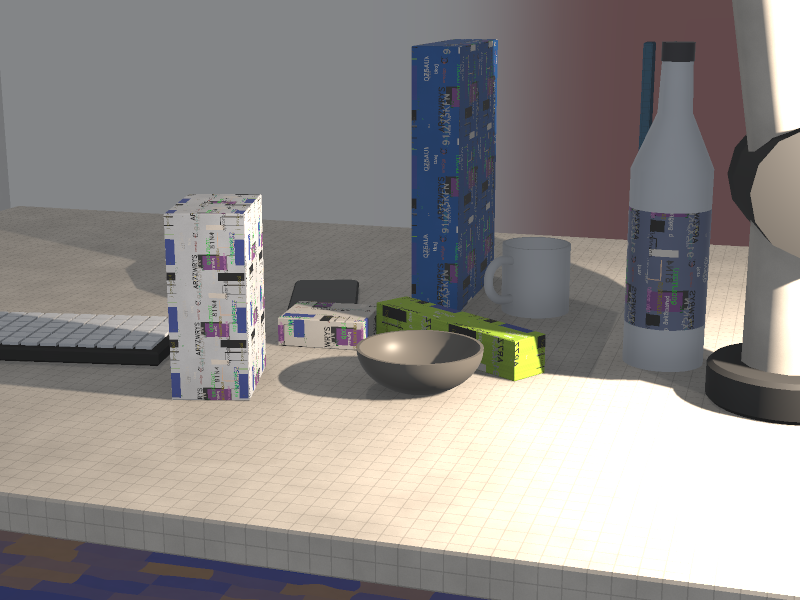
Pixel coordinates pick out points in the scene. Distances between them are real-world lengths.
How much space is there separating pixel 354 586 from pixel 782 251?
1644mm

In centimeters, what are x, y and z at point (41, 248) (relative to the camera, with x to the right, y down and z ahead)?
(-49.5, -7.1, 173.2)

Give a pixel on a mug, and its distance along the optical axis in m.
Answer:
[532, 277], 1.352 m

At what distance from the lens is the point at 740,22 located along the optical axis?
1007 mm

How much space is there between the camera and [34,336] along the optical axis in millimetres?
1230

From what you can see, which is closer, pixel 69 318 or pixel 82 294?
pixel 69 318

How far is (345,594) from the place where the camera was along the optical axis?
8.087 feet

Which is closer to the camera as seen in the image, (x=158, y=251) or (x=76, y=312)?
(x=76, y=312)

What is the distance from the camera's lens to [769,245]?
1.03 m

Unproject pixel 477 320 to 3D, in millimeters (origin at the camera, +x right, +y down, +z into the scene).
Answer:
(75, 20, 1205)

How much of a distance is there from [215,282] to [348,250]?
660 mm

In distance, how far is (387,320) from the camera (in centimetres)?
126.7

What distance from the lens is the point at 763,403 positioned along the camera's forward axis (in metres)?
1.03

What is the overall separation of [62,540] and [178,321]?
1.79 m

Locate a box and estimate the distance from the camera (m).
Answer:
(496, 338), 1.151 m

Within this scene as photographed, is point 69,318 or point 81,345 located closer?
point 81,345

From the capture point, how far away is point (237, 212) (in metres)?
1.06

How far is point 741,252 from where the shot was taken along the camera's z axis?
1703 millimetres

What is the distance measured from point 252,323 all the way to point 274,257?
57.7 centimetres
